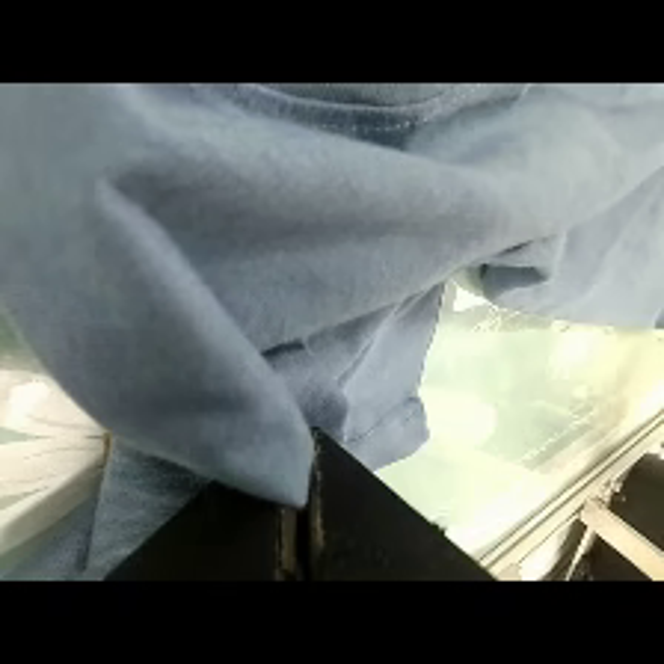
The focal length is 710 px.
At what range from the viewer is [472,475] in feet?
1.306

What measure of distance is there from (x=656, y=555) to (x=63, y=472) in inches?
20.74

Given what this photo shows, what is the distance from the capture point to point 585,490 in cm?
58.4

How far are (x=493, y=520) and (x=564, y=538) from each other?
19.4cm

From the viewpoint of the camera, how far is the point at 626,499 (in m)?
0.627

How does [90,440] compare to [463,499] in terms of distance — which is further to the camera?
[463,499]

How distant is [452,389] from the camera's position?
0.330 m

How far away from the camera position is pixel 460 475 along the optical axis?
0.385 metres

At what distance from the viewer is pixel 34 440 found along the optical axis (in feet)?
0.548

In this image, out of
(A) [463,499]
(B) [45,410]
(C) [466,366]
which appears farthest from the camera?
(A) [463,499]

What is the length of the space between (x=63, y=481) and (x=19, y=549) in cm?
2.0

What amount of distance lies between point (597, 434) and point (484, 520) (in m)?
0.172

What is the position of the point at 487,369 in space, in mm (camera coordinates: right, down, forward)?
(88, 13, 351)

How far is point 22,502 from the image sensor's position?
6.78 inches

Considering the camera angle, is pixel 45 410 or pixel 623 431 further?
pixel 623 431

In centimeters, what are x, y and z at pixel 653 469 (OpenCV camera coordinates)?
(30.5, 11.2, 63.0)

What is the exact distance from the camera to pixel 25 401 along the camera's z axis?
0.161 m

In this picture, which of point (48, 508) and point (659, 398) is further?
point (659, 398)

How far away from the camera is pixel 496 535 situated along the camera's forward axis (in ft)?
1.565

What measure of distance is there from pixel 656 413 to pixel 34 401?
0.653 metres

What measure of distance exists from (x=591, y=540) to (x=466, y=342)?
0.411 meters

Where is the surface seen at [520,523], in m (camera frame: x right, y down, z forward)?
(0.150, 0.128, 0.508)

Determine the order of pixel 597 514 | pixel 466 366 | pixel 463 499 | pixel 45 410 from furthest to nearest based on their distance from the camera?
1. pixel 597 514
2. pixel 463 499
3. pixel 466 366
4. pixel 45 410
